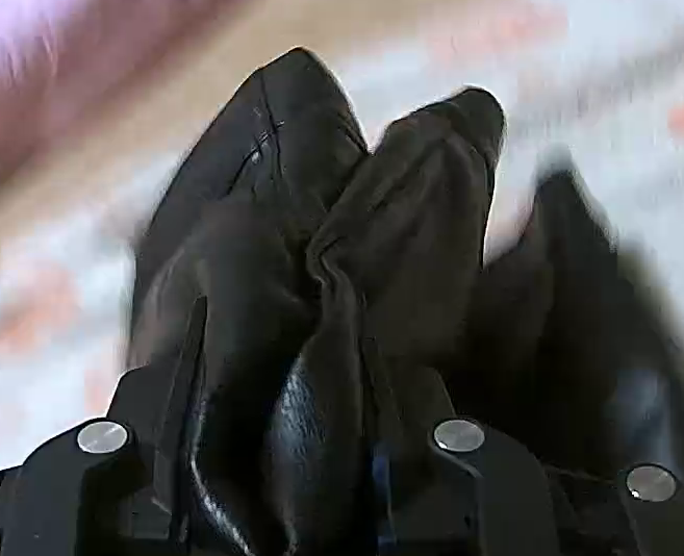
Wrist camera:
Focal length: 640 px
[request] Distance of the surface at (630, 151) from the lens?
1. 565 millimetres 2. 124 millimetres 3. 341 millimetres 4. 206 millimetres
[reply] 3
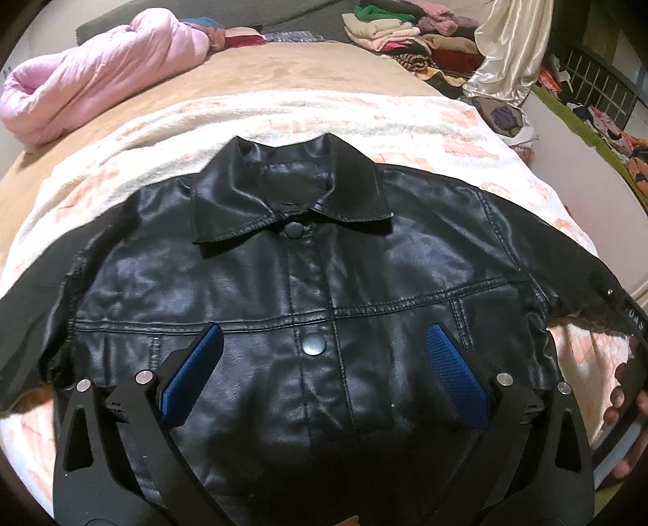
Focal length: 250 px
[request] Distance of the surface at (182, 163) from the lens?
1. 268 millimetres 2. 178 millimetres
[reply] 1
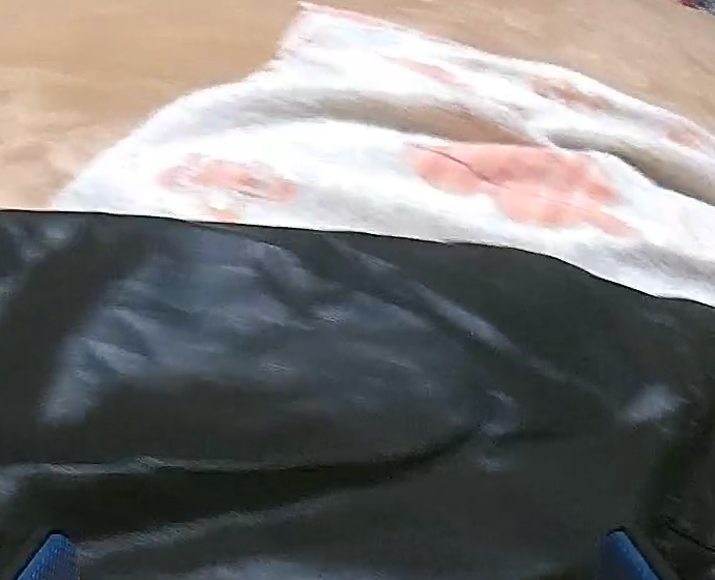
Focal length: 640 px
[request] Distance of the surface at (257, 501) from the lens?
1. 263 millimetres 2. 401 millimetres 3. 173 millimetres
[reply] 3
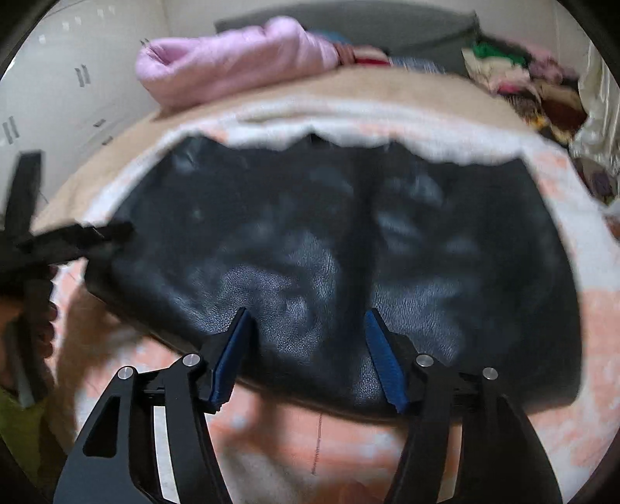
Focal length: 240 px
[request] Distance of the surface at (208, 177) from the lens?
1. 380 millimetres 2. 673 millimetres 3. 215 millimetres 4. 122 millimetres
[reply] 3
